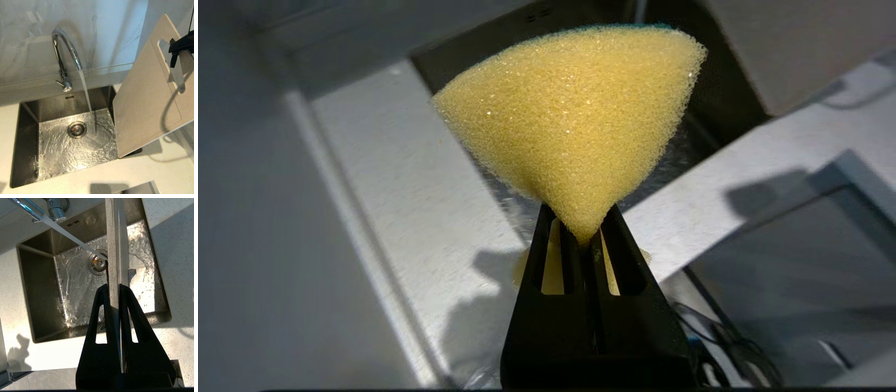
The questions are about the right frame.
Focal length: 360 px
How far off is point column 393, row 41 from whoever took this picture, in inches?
24.6 in
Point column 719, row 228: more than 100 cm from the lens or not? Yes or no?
no
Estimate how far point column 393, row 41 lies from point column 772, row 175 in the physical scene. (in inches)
26.0 in
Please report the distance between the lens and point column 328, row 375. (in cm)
32.1 cm
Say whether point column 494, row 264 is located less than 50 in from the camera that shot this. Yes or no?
yes
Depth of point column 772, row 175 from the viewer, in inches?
20.3 in
